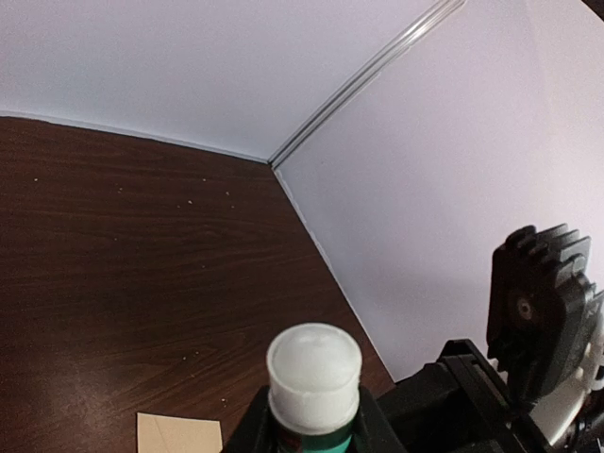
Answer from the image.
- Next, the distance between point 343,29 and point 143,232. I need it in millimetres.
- 592 millimetres
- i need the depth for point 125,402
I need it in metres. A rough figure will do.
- 0.28 metres
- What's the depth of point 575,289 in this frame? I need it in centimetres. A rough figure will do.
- 6 centimetres
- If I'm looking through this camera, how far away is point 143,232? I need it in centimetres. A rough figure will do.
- 44 centimetres
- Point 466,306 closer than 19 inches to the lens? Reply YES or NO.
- NO
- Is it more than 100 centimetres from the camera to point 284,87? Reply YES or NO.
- NO
